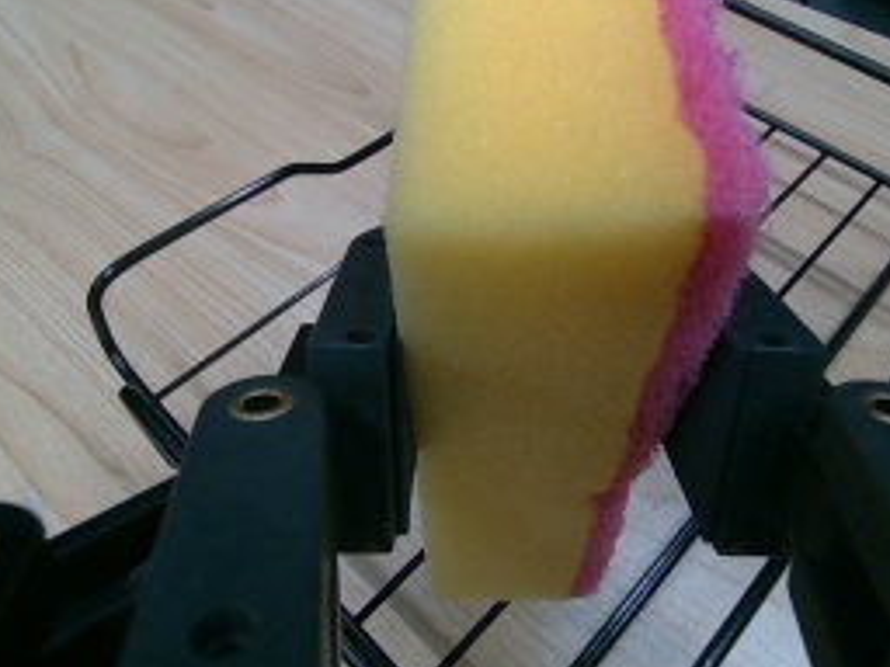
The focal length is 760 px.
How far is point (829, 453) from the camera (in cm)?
7.1
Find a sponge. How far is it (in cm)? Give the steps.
Position in the image: (571, 210)
Opposite edges: (387, 220), (756, 220)
Size in pixels = 756 - 387 = 369 px
Actual size ≈ 3.1 cm
Distance = focal length · actual size / size in pixels = 760 · 3.1 / 369 = 6.4 cm
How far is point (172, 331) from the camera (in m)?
0.229
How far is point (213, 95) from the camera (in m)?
0.304
